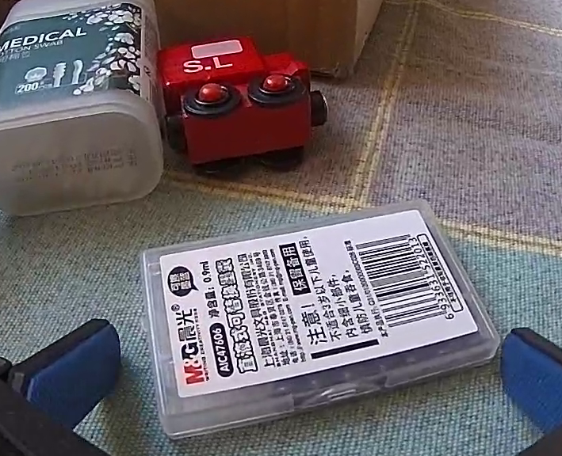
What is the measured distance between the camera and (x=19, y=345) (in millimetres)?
157

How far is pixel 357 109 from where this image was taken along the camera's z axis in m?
0.226

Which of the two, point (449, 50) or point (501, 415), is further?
point (449, 50)

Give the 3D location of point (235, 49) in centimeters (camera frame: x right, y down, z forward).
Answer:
(-1.7, -6.4, 20.7)

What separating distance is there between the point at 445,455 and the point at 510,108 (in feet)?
0.488

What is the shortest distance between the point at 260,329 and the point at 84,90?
88 millimetres

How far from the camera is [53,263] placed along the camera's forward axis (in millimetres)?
178

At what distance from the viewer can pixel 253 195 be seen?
195 mm

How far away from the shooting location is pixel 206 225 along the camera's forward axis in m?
0.187

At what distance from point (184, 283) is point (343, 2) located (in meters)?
0.121

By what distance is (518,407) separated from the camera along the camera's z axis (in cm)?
13.6

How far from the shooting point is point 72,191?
184 millimetres

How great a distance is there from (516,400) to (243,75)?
0.438ft

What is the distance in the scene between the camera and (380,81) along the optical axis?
0.240 meters

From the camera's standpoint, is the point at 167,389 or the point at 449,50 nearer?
the point at 167,389

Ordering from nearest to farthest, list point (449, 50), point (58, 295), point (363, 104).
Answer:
point (58, 295), point (363, 104), point (449, 50)

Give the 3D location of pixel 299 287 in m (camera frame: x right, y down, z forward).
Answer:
(0.005, 0.016, 0.158)
